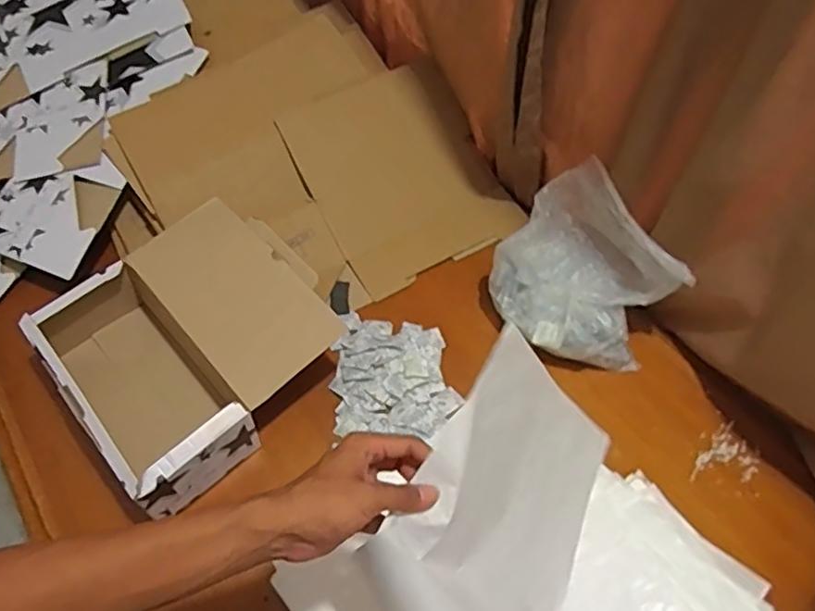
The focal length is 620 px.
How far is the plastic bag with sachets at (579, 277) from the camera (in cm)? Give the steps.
Edges: (607, 173), (499, 316)
Real size ≈ 21.5 cm
Size in pixels = √((607 - 499)² + (316 - 173)²) = 179 px
Distance = focal length × real size / size in pixels = 620 × 21.5 / 179 = 74.5 cm
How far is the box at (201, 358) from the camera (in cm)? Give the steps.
Edges: (80, 425), (310, 270)
Real size ≈ 34.7 cm
Size in pixels = √((310 - 80)² + (425 - 270)²) = 277 px
Distance = focal length × real size / size in pixels = 620 × 34.7 / 277 = 77.7 cm
